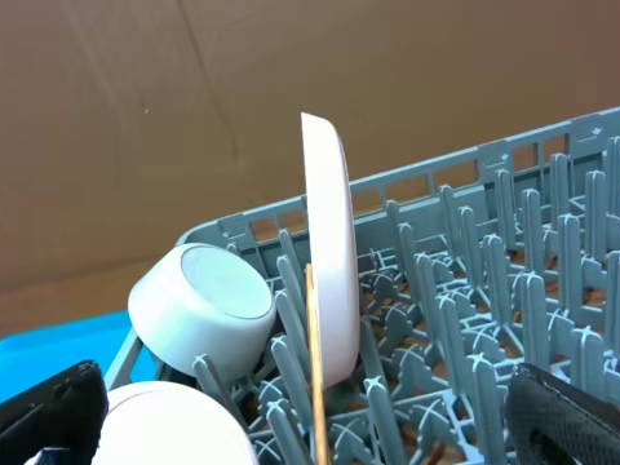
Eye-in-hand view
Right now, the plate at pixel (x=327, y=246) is 0.105 metres from the gripper tips.
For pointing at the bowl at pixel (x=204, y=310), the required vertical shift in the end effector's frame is down.
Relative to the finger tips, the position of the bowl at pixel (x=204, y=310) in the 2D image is higher.
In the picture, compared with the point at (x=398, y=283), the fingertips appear lower.
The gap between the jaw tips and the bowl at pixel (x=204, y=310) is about 0.212 metres.
